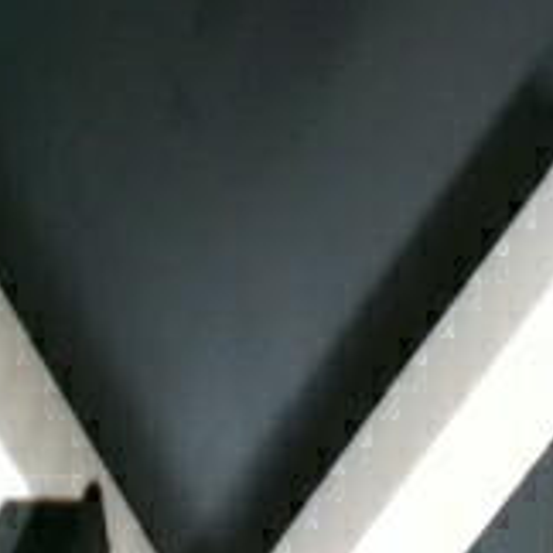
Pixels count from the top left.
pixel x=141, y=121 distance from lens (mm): 156
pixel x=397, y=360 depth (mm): 170
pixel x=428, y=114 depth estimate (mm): 158
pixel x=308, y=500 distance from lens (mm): 177
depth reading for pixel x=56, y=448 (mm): 158
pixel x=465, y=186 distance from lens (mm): 162
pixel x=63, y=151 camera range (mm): 157
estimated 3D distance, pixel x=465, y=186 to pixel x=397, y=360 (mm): 37
